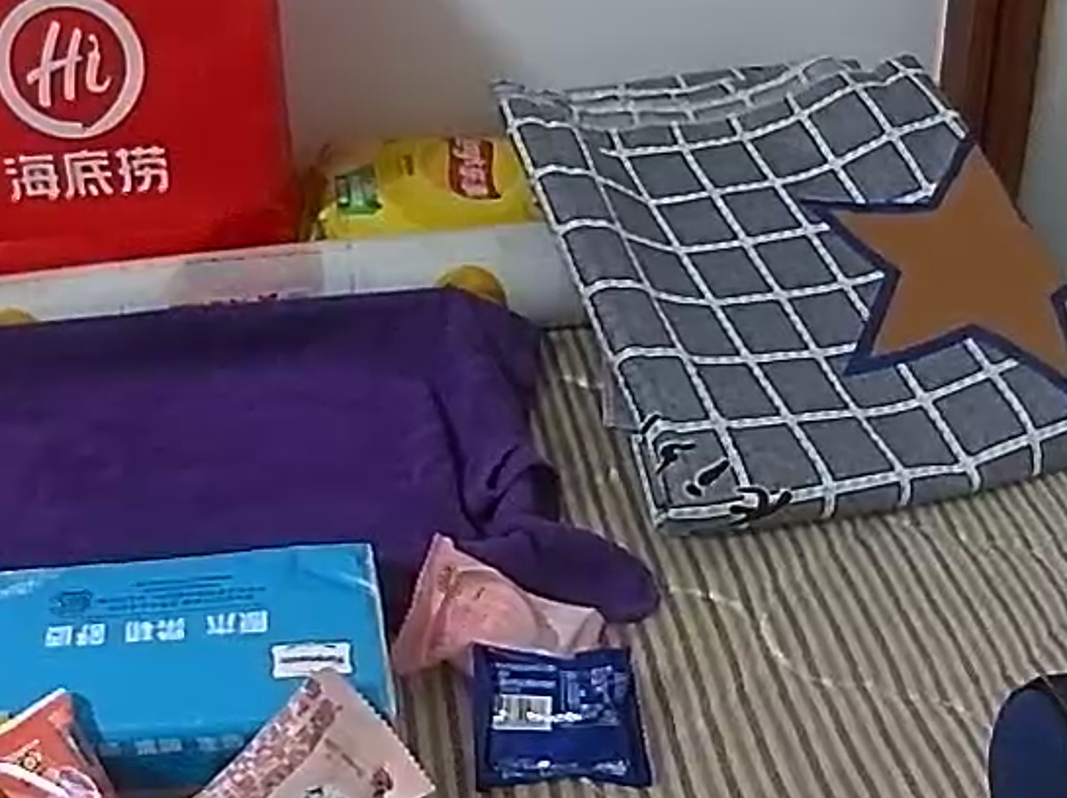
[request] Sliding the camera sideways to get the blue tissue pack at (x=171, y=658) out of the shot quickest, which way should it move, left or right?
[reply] right
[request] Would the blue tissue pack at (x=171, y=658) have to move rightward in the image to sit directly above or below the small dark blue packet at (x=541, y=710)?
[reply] yes
